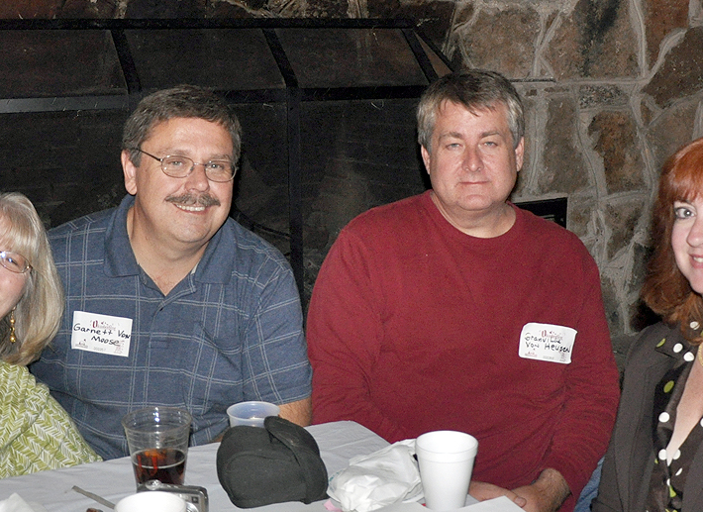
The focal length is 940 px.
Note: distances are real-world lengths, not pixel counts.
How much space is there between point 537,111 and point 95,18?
169 cm

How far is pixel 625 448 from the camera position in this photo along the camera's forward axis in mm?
1605

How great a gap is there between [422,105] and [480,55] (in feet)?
4.69

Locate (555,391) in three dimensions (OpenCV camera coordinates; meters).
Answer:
(0.46, 0.31, 2.11)

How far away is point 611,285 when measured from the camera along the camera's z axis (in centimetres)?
391

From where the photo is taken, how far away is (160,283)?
6.58 ft

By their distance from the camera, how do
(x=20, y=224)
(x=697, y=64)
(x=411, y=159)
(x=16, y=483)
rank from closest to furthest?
1. (x=16, y=483)
2. (x=20, y=224)
3. (x=411, y=159)
4. (x=697, y=64)

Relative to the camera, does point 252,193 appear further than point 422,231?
Yes

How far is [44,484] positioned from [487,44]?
2.60m

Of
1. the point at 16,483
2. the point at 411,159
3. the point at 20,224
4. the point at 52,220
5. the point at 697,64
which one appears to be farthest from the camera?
the point at 697,64

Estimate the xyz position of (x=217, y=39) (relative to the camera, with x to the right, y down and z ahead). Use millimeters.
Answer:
(-411, -664, 2900)

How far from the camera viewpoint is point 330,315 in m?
2.06

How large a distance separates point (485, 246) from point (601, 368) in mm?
382

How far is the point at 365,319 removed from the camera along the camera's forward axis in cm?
206

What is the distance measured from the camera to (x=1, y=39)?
2.62 metres

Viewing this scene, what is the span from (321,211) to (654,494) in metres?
1.73

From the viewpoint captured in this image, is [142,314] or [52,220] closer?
[142,314]

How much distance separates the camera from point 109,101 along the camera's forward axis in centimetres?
259

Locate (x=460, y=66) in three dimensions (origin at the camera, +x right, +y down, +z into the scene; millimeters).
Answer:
(402, -694, 3474)

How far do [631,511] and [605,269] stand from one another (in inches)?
96.0

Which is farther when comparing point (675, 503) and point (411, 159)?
point (411, 159)

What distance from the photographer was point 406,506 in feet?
4.25

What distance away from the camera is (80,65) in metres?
2.65
